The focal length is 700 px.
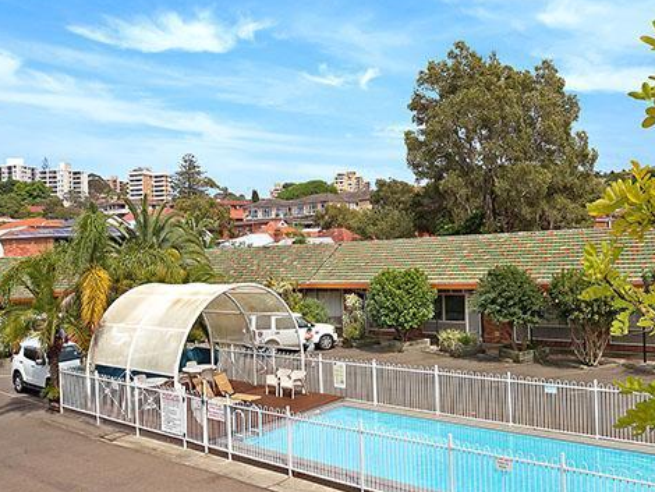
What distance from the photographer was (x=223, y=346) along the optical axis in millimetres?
23303

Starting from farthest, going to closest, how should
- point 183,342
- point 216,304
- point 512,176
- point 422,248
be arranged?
point 512,176
point 422,248
point 216,304
point 183,342

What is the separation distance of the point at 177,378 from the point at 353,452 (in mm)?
5133

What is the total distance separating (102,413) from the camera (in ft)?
58.7

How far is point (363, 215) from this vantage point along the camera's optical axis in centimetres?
5906

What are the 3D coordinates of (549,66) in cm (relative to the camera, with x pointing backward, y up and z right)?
(-4731, 1231, 1525)

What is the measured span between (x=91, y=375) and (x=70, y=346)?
663 cm

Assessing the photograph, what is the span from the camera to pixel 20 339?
18.1m

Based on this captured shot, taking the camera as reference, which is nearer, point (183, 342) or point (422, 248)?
point (183, 342)

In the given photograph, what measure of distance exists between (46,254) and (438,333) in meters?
16.6

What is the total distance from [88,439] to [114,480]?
3.34m

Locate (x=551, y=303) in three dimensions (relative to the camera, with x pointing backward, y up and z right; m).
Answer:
(-24.26, -2.01, 7.88)

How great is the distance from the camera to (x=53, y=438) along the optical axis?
16.6 meters

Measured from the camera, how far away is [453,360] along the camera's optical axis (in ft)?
86.9

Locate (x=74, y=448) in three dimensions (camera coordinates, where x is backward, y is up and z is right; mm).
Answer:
(-15765, -4459, -5557)

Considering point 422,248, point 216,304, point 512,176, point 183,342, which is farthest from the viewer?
point 512,176

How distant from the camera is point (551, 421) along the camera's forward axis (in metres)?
15.1

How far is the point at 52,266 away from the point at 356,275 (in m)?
17.0

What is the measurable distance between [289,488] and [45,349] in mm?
9404

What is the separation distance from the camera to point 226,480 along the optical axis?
13.1 m

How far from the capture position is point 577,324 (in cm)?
2479

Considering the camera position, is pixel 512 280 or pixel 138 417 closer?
pixel 138 417
